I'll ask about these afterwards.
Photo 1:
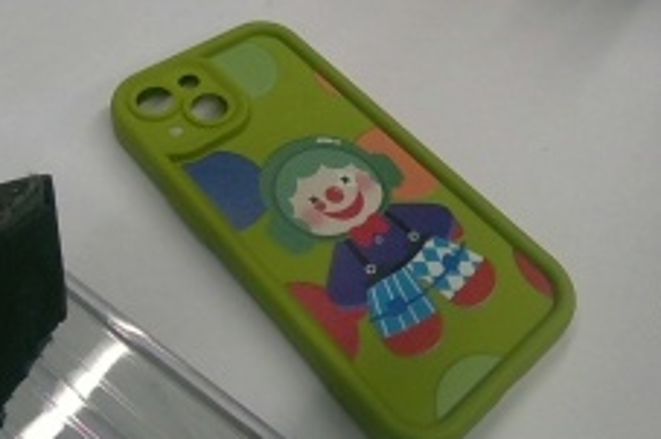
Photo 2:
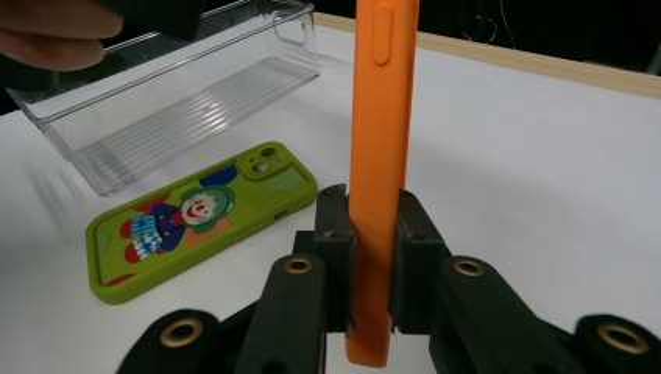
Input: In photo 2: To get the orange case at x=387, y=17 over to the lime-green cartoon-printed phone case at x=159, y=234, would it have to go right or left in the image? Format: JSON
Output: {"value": "left"}
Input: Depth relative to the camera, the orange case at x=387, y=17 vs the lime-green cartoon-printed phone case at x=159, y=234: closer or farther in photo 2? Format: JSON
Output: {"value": "closer"}
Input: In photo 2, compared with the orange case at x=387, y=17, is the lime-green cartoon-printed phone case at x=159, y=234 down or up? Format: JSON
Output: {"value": "down"}
